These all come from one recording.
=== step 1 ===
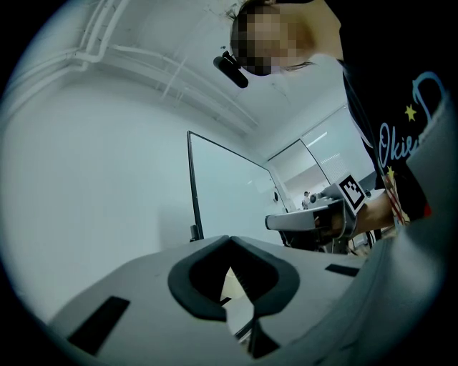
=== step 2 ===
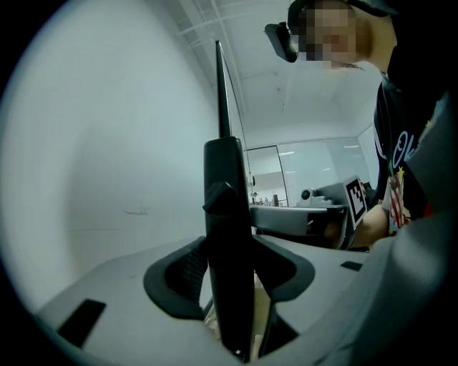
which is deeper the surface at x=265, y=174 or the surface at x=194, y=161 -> The surface at x=265, y=174
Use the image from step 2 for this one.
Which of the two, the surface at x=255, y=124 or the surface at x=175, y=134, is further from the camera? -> The surface at x=255, y=124
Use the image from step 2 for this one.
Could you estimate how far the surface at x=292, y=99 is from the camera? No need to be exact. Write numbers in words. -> Two hundred eight centimetres
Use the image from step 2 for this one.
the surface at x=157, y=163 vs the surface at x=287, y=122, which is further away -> The surface at x=287, y=122
